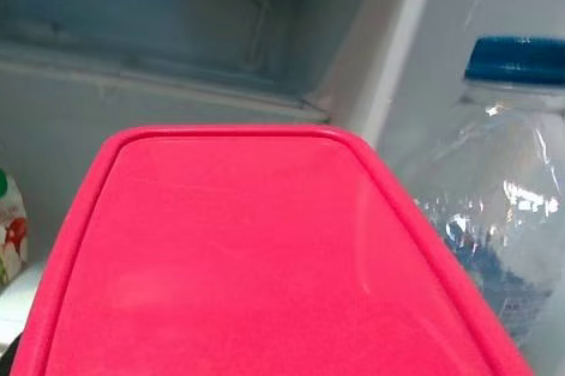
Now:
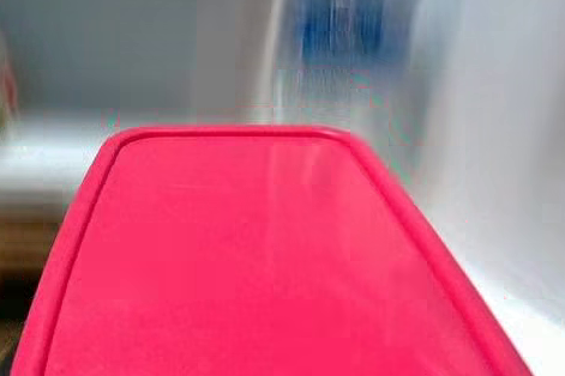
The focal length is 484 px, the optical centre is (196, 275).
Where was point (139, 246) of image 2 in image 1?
moved
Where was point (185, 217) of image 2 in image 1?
moved
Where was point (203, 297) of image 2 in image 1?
moved
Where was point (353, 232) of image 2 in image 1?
moved
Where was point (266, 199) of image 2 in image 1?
moved
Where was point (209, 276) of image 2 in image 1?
moved
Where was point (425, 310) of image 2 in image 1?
moved
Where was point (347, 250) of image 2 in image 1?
moved
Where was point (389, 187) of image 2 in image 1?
moved
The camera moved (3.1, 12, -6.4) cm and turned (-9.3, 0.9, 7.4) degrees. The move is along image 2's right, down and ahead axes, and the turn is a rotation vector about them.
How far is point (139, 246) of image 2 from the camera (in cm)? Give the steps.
Match in image 1: it moved, so can't triangulate
Depth by eye ≈ 7.5 cm
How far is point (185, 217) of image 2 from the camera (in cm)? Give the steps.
Match in image 1: it moved, so can't triangulate
Depth by eye ≈ 8.1 cm
